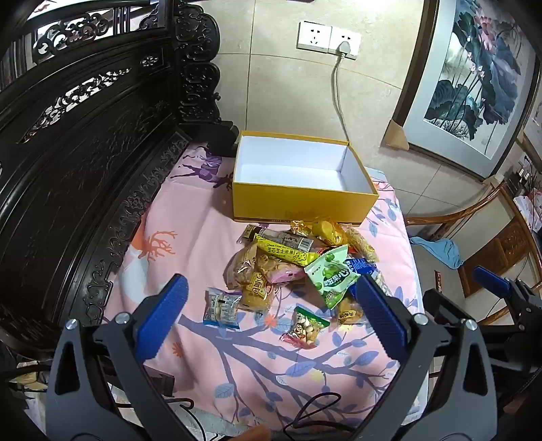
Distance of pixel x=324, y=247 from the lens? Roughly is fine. 0.43 m
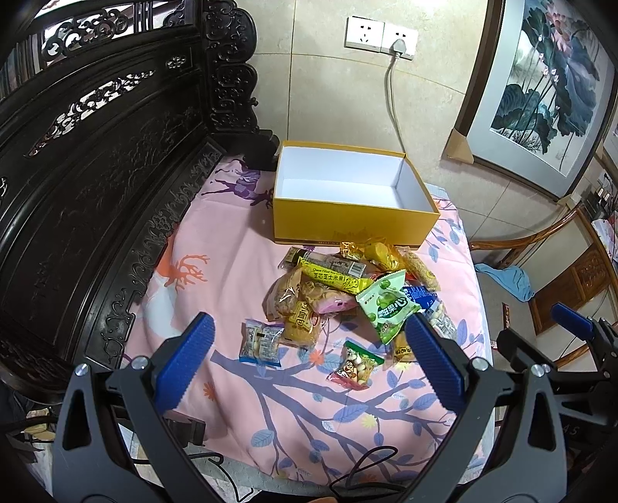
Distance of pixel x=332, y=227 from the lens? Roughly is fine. 0.44 m
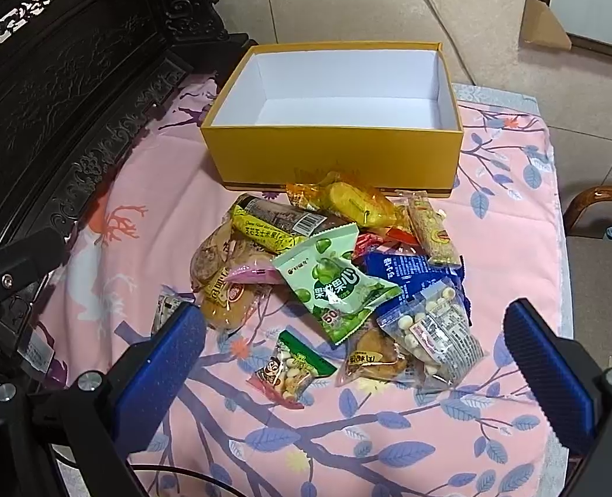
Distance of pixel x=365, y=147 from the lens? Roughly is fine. 0.40 m
